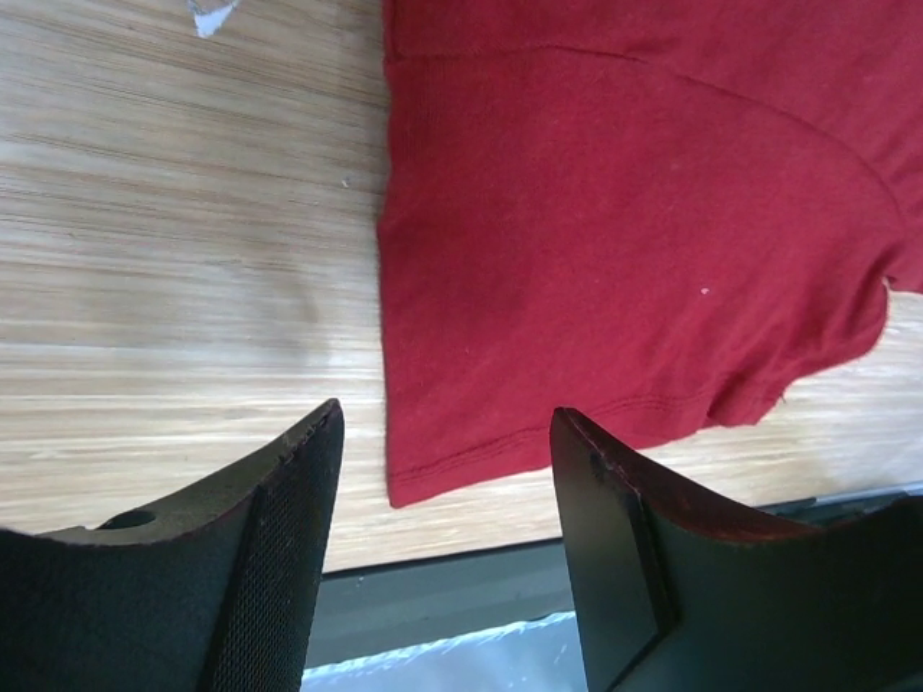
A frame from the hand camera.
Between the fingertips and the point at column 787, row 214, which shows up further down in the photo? The fingertips are further down in the photo.
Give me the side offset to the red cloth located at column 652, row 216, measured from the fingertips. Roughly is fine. Approximately 6 centimetres to the right.
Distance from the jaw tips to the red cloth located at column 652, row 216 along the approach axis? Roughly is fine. Roughly 5 centimetres ahead of the tips.
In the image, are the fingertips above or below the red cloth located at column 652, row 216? The fingertips appear below the red cloth located at column 652, row 216 in the image.
